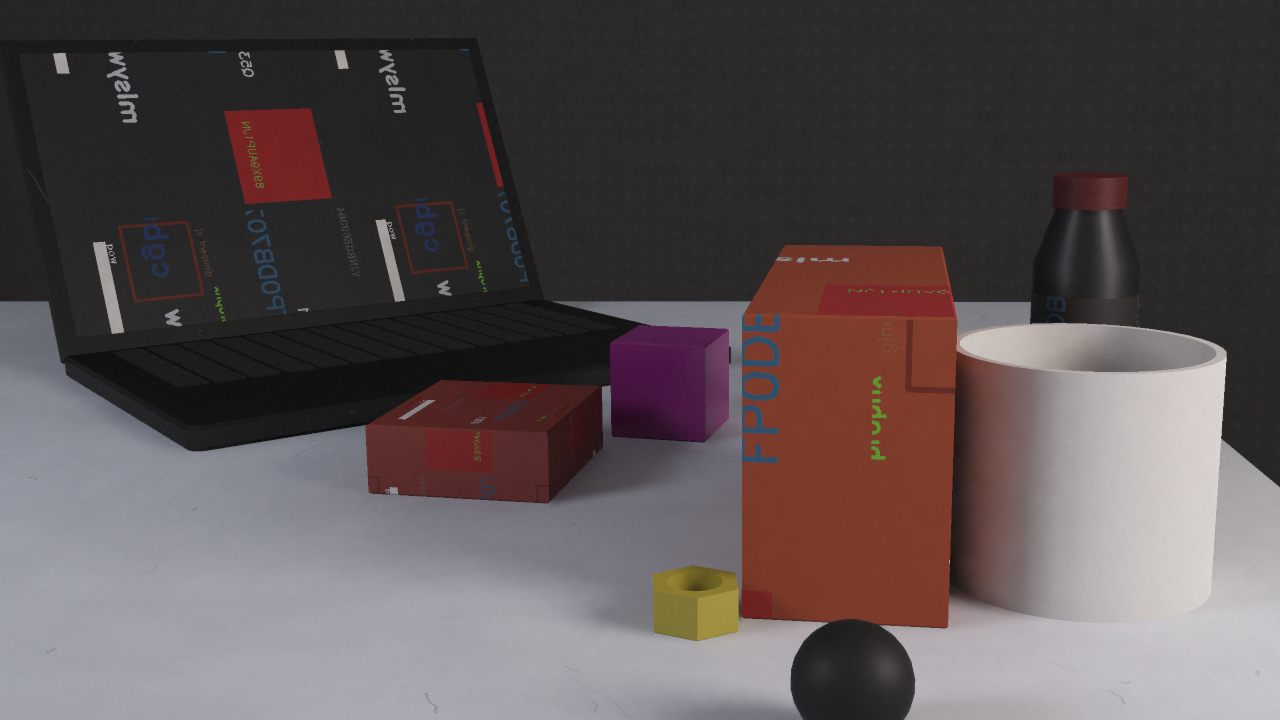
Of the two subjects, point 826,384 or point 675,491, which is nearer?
point 826,384

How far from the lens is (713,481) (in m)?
0.617

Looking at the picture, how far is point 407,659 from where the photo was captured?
43.9 centimetres

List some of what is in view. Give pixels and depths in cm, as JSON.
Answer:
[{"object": "box", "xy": [485, 441], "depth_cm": 58.9}, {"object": "nut", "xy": [695, 603], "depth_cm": 44.7}]

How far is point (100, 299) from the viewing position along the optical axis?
0.850 meters

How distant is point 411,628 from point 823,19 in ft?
8.348

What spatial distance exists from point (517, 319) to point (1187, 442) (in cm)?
52.9

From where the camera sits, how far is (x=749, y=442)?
45.5 cm

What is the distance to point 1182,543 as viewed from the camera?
0.461 meters

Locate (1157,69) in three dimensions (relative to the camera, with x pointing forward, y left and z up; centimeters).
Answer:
(267.7, -92.0, 51.6)

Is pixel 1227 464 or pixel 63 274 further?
pixel 63 274

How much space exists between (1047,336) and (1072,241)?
0.348ft

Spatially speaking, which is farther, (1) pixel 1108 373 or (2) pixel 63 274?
(2) pixel 63 274

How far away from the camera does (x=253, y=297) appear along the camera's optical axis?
2.946ft

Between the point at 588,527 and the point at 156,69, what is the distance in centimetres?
50.1

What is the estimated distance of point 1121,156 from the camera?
272.6cm

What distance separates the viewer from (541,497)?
58.8 centimetres

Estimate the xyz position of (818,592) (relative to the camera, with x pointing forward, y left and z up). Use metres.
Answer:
(0.461, -0.055, -0.071)
